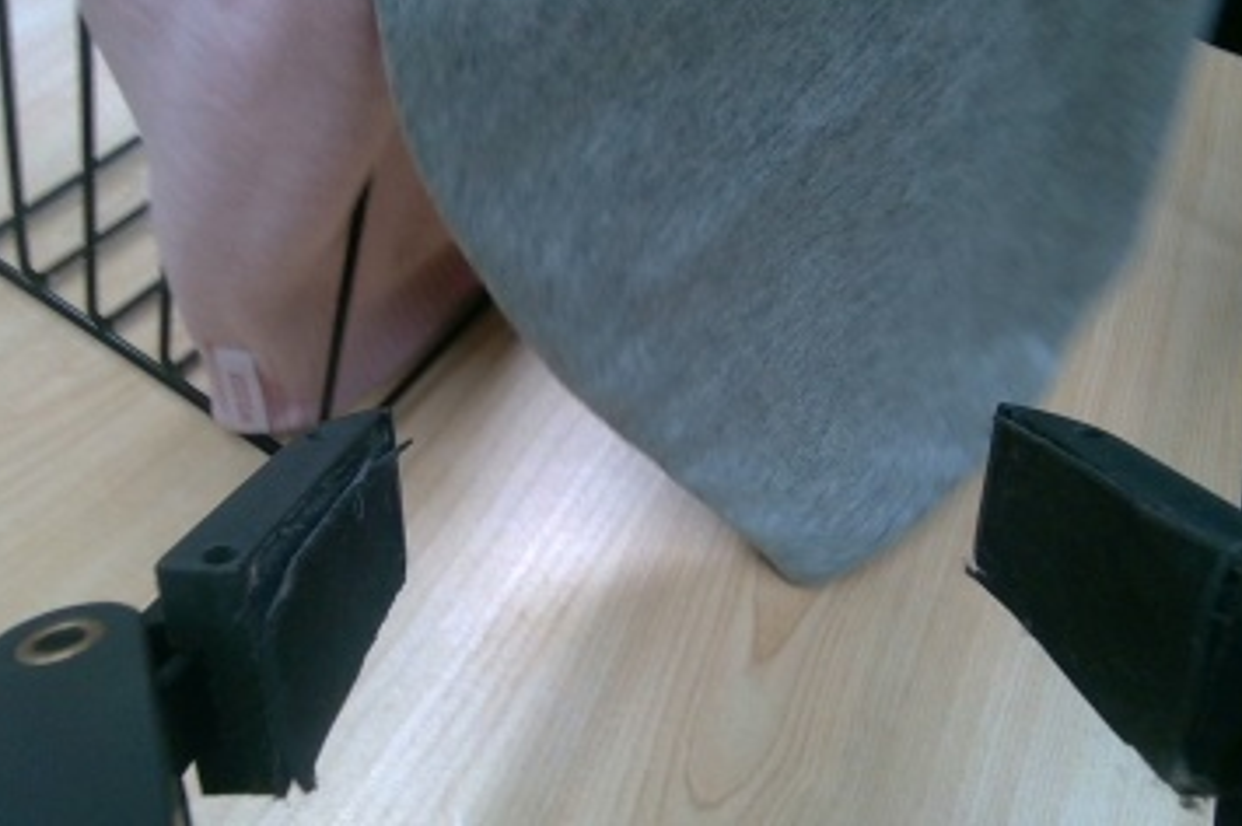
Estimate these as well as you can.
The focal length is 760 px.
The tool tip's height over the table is 4.7 inches.
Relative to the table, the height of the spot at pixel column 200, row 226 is 3.5 inches.
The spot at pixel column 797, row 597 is 0.0 inches above the table.
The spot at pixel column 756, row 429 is 1.6 inches above the table.
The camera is 8.6 inches above the table.
